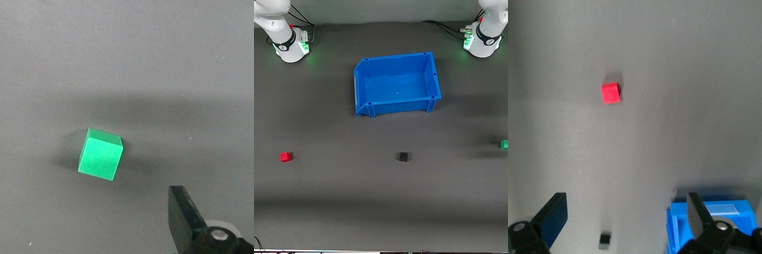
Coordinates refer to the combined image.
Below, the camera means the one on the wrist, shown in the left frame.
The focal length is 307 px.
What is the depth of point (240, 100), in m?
0.310
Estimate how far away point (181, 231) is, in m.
0.126
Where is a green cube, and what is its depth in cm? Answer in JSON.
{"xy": [100, 154], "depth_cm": 28.1}
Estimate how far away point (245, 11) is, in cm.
29.6
